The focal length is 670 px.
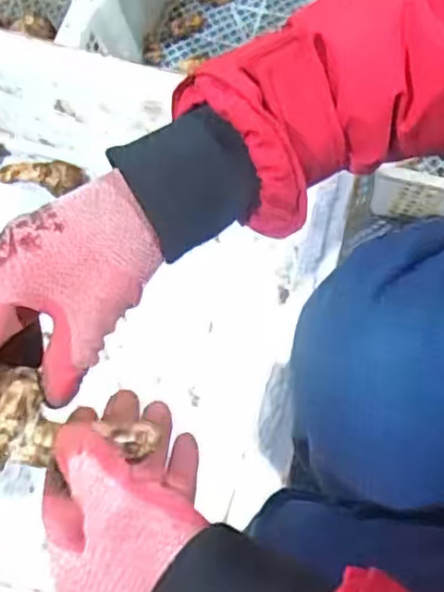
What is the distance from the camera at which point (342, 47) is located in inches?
12.93

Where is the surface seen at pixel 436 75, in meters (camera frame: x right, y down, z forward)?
(0.109, -0.112, 0.321)

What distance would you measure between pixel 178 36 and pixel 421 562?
76.5 centimetres

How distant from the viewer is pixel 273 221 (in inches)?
13.52

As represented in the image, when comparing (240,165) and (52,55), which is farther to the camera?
(52,55)

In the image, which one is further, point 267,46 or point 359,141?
point 359,141

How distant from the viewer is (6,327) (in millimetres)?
324

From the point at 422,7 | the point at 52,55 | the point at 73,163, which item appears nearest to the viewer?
the point at 422,7

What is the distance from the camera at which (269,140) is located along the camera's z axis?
1.016ft

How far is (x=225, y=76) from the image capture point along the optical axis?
1.024 feet

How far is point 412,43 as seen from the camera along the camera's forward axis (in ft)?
1.053

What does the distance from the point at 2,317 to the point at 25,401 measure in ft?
0.146

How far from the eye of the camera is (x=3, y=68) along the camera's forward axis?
60.5 cm

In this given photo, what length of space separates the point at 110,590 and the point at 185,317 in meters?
0.462

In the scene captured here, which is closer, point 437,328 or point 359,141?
point 437,328

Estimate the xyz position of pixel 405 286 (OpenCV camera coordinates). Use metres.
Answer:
(0.091, -0.005, 0.329)

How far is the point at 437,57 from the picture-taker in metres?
0.318

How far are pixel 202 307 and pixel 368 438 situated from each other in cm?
41.2

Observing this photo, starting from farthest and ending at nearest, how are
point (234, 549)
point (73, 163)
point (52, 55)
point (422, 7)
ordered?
point (73, 163) → point (52, 55) → point (422, 7) → point (234, 549)

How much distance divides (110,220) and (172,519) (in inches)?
5.11

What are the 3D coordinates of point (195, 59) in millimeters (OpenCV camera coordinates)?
(-37, -327, 887)

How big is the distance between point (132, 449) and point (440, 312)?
0.161m

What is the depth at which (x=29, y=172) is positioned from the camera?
74.8 cm
